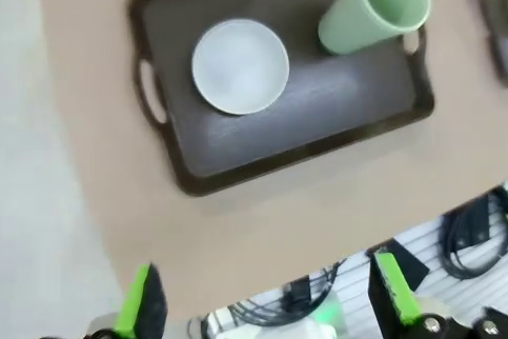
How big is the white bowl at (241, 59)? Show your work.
True size: about 11.9 cm
Edges: (191, 66), (288, 66)
Apparent size = 288 - 191 = 97 px
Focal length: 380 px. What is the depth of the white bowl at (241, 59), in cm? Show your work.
Distance = focal length * true size / apparent size = 380 * 11.9 / 97 = 46.6 cm
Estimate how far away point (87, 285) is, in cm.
98.0
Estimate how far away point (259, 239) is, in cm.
51.1
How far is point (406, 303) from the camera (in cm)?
10.9
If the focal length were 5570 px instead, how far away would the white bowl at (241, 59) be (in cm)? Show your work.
Distance = focal length * true size / apparent size = 5570 * 11.9 / 97 = 683.3 cm
